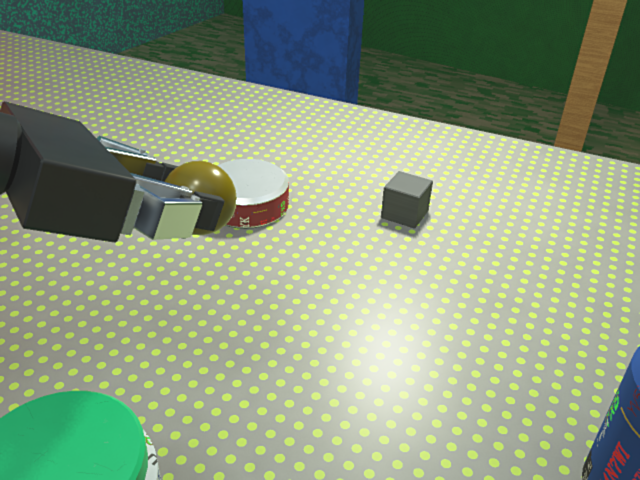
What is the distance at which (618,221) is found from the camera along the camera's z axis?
65.0 centimetres

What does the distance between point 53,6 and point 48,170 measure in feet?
10.344

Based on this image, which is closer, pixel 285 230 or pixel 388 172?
pixel 285 230

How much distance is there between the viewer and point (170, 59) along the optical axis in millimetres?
3392

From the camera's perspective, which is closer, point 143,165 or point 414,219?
point 143,165

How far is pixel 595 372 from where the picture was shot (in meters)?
0.482

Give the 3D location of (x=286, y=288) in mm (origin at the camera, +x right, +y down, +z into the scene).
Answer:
(-29, 42, 551)

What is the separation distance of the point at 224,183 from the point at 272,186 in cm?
23.7

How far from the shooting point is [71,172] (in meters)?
0.291

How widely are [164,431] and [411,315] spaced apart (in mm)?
216

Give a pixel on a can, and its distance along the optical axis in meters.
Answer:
(257,192), 0.610 meters

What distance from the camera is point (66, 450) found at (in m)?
0.291

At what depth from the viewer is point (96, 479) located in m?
0.279

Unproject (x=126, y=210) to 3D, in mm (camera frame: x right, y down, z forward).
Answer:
(-95, -15, 313)

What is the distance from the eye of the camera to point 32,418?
305mm

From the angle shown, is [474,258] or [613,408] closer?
[613,408]

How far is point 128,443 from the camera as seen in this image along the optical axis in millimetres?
295

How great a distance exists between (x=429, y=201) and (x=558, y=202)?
14.6 centimetres
